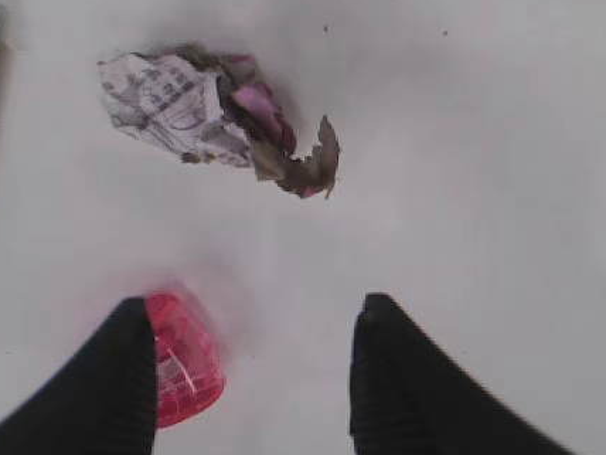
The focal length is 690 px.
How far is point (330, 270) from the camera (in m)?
0.22
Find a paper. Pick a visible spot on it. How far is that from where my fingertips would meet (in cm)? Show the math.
Where the fingertips would meet: at (250, 315), depth ≈ 12.1 cm
Paper: at (203, 105), depth ≈ 19.8 cm
Forward = object depth - fingertip depth = 19.8 - 12.1 = 7.7 cm
Right of the fingertips ≈ -1.4 cm
Down from the fingertips ≈ -4.4 cm
Total distance = √(forward² + right² + down²) = √(7.7² + (-1.4)² + (-4.4)²) = 9.0 cm
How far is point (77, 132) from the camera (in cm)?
20.5
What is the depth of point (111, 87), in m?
0.19
